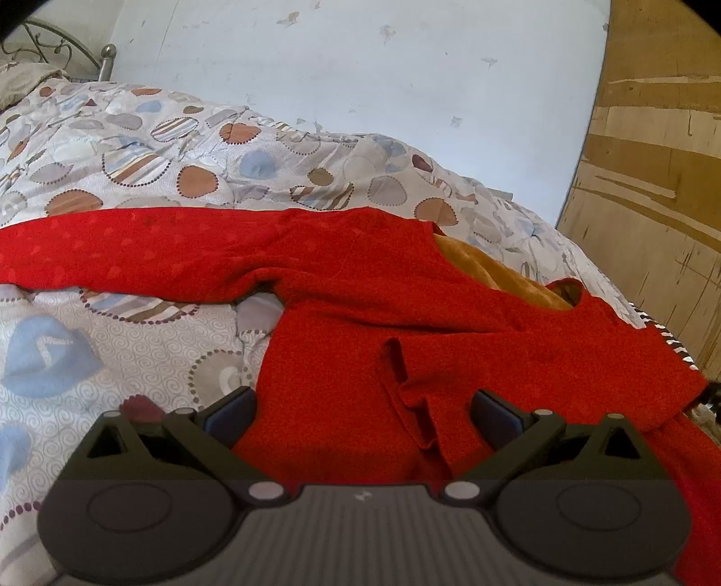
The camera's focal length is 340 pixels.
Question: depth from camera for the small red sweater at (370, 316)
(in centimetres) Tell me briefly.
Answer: Somewhere near 19.1 cm.

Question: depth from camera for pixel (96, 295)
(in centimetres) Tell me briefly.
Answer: Somewhere near 14.6 cm.

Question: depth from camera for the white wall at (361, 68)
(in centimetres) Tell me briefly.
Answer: Somewhere near 105.4 cm.

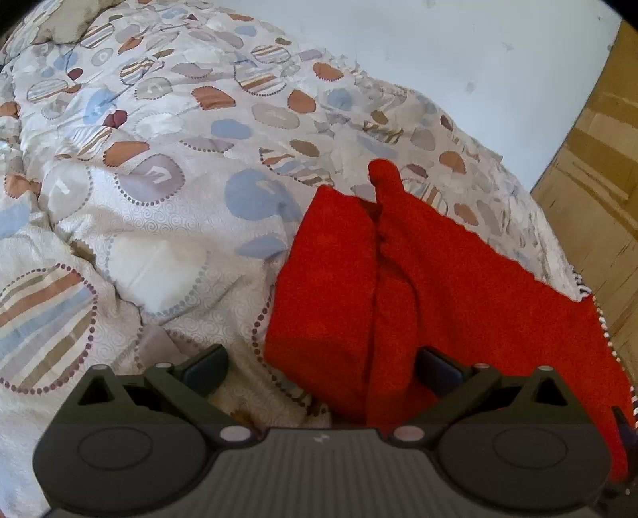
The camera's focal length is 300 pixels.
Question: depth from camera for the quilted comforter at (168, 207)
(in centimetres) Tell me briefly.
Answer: Somewhere near 17.7 cm.

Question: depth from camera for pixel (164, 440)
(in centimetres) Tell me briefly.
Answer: Somewhere near 5.1 cm.

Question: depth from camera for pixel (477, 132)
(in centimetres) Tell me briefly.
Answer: Somewhere near 119.3 cm.

